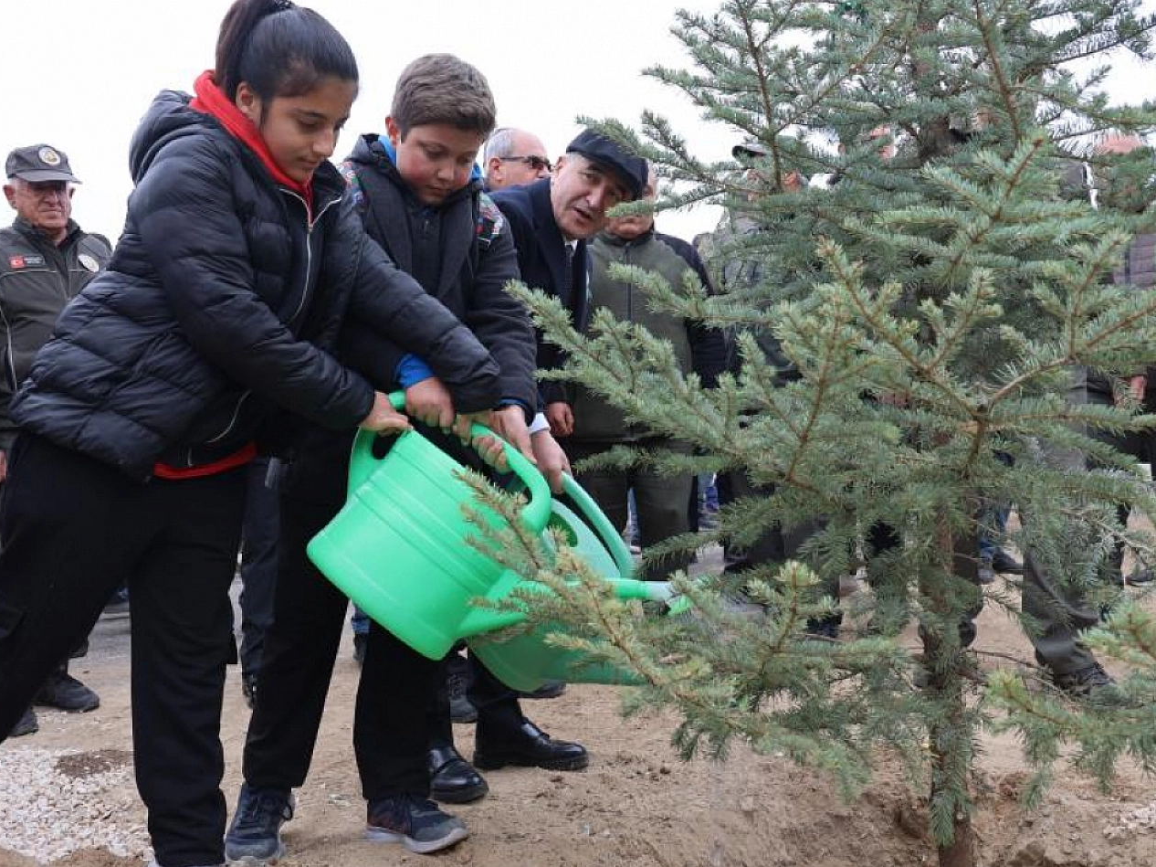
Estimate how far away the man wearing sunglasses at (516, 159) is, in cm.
524.2
